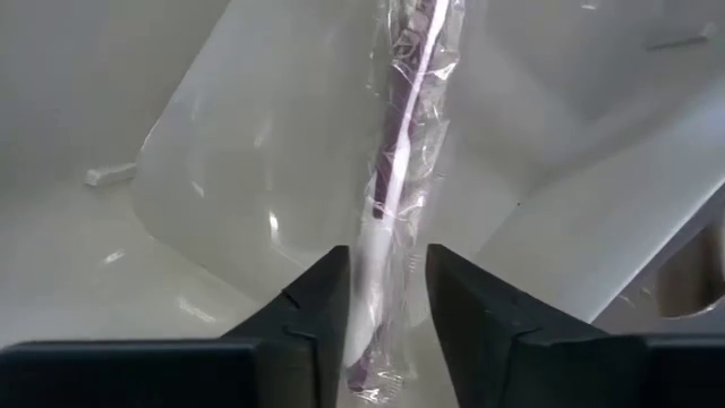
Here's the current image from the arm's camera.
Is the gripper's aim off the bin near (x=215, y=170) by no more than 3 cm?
nope

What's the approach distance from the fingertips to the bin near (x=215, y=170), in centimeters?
3.1 cm

